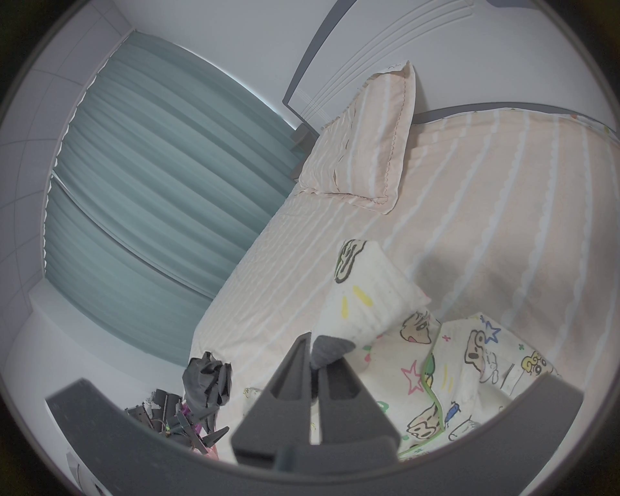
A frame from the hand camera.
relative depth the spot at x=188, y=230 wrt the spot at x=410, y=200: 952 millimetres
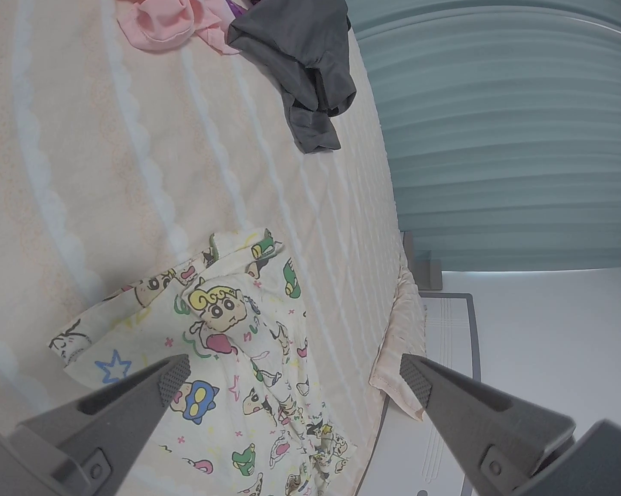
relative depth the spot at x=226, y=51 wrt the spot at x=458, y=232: -1273 millimetres
